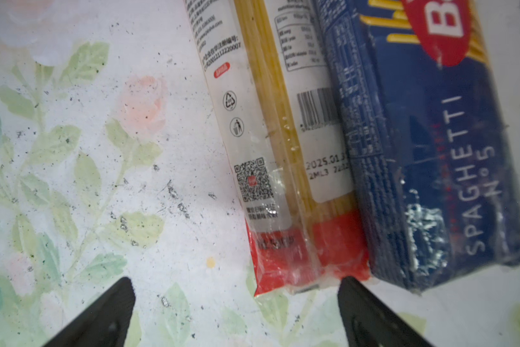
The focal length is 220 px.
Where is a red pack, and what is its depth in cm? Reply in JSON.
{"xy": [284, 129], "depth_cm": 12.1}
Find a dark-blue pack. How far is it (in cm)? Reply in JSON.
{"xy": [427, 148], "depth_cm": 9.8}
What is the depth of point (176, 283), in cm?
17.5
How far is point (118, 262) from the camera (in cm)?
18.4
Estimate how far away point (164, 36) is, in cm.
16.8
